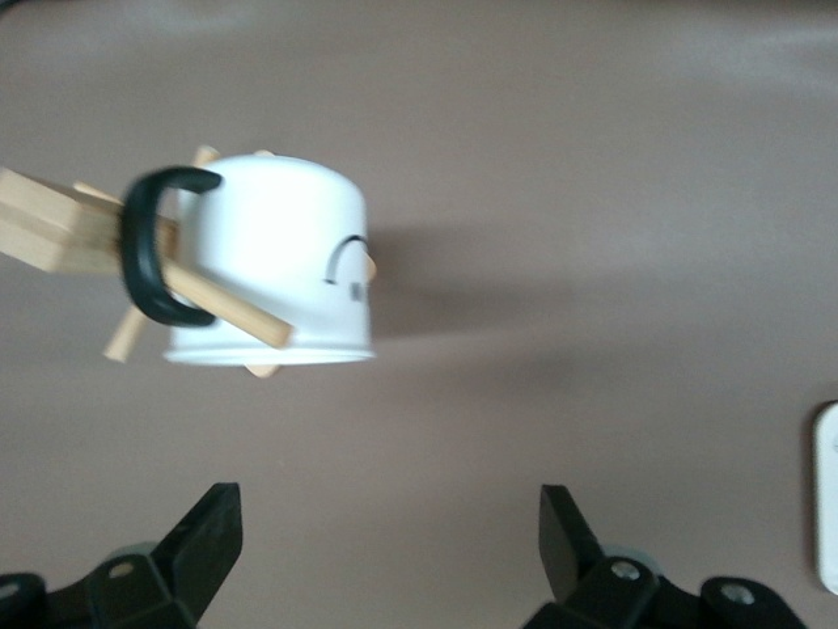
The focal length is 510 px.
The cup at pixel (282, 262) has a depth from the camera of 217 millimetres.
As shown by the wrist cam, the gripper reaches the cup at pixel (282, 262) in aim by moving up.
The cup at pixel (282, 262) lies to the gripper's left.
